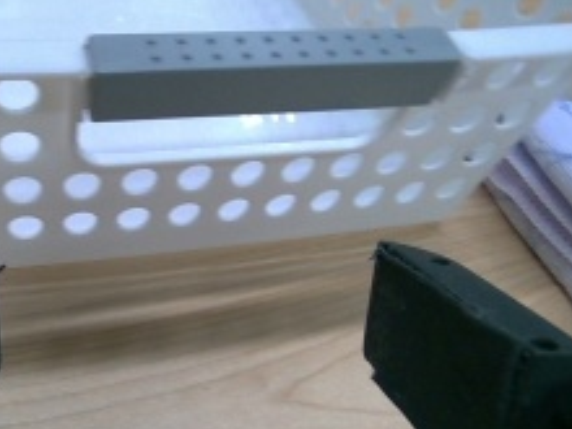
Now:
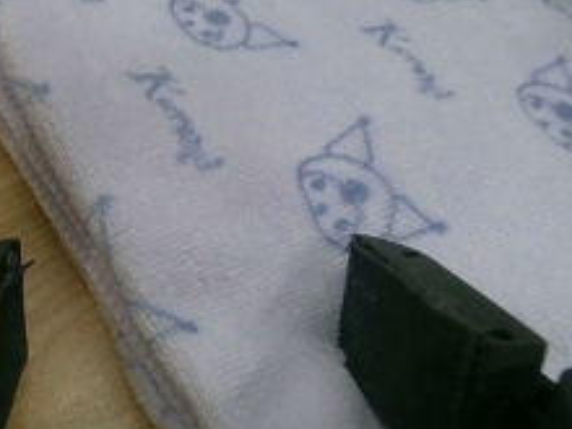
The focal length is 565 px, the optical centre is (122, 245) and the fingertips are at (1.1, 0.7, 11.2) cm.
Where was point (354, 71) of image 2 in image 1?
out of view
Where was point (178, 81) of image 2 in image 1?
out of view
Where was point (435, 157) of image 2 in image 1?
out of view
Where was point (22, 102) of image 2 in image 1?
[547, 161]
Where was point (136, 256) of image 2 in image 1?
out of view
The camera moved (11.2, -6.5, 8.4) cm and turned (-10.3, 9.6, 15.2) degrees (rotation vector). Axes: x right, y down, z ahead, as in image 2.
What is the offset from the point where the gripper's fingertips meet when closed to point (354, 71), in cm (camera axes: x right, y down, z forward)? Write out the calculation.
Same point in image 1: out of view, so can't triangulate
Depth ≈ 12.2 cm
Right of the camera = (x - centre x) * depth / focal length = (354 - 122) * 12.2 / 565 = 5.0 cm
Down from the camera = (y - centre y) * depth / focal length = (71 - 245) * 12.2 / 565 = -3.8 cm
Offset = (right, down, depth) - fingertips = (5.0, -3.8, 12.2) - (1.1, 0.7, 11.2) = (3.9, -4.5, 1.0) cm
Would the fingertips close on that exact spot? no
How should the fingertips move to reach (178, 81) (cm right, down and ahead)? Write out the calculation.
Same point in image 1: out of view, so can't triangulate
Depth ≈ 11.3 cm
Right of the camera = (x - centre x) * depth / focal length = (178 - 122) * 11.3 / 565 = 1.1 cm
Down from the camera = (y - centre y) * depth / focal length = (81 - 245) * 11.3 / 565 = -3.3 cm
Offset = (right, down, depth) - fingertips = (1.1, -3.3, 11.3) - (1.1, 0.7, 11.2) = (0.0, -4.0, 0.1) cm
Would the fingertips close on that exact spot? no
